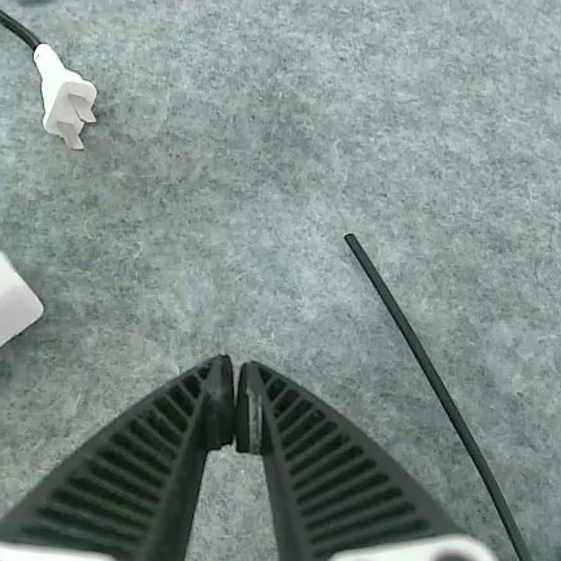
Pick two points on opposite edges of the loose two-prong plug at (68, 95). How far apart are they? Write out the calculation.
Physical size ~ 2.2 cm
Edge pixels: (41, 99), (97, 92)
Size in pixels = sqrt((97 - 41)**2 + (99 - 92)**2) = 56 px
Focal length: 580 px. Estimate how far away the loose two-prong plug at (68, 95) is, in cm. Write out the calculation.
Distance from the camera = focal length * physical size / size in pixels = 580 * 2.2 / 56 = 22.8 cm
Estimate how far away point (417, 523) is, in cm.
8.6
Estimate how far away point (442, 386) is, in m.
0.22
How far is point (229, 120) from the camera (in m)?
0.25
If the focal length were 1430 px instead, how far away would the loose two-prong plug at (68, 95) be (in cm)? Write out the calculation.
Distance from the camera = focal length * physical size / size in pixels = 1430 * 2.2 / 56 = 56.2 cm
